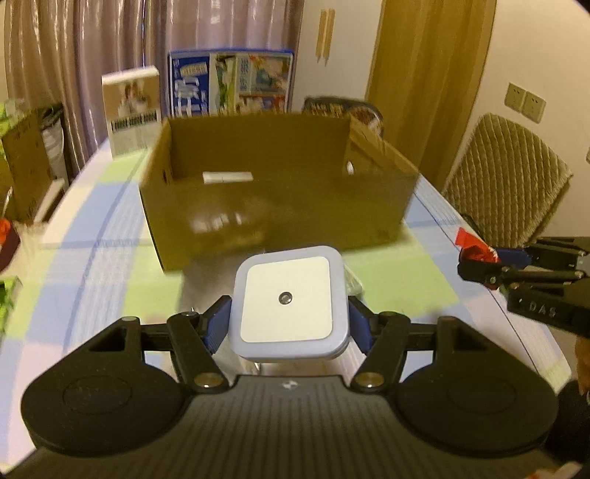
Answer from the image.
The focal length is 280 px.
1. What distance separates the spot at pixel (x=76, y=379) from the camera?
Approximately 1.8 inches
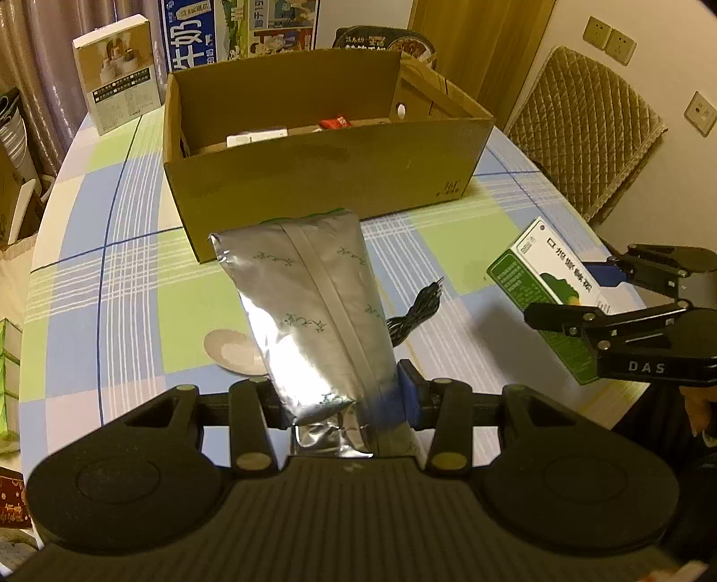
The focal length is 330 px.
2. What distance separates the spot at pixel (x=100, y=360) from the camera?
Approximately 9.5 inches
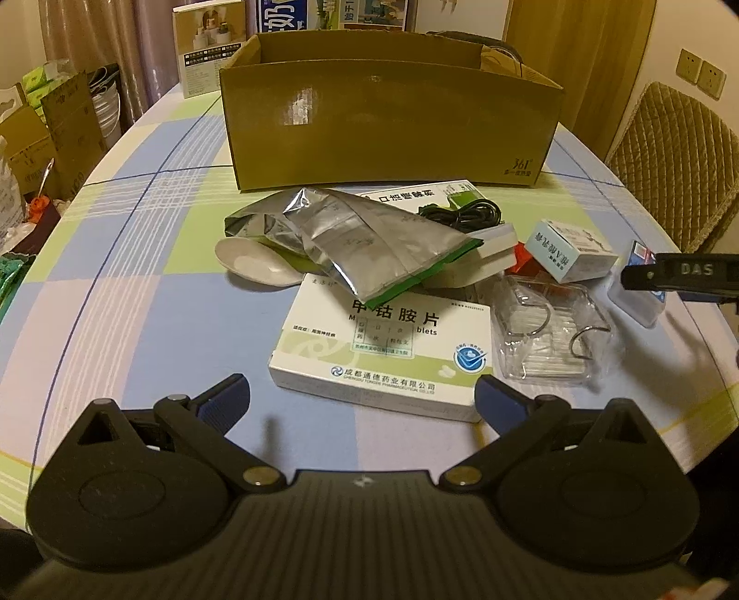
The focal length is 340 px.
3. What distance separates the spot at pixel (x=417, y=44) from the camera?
Approximately 15.2 inches
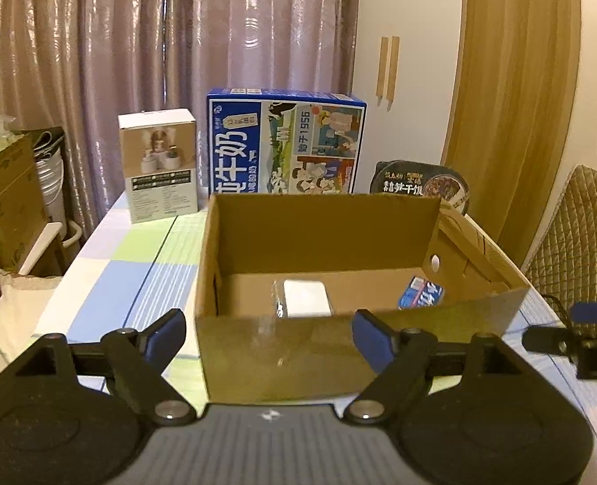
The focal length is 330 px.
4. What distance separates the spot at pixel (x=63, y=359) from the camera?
Approximately 2.7 inches
